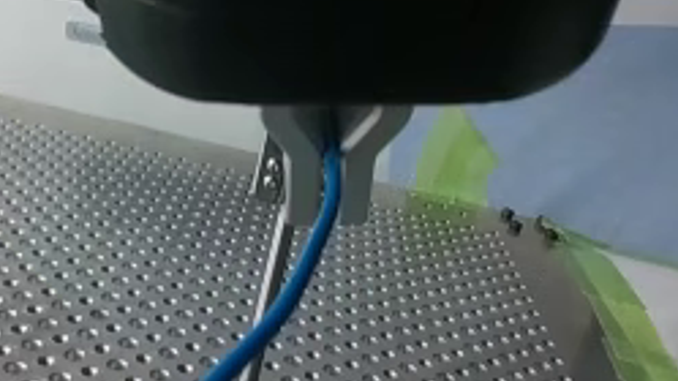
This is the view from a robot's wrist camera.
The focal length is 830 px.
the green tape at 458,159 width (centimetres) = 6.6
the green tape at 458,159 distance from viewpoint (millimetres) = 748
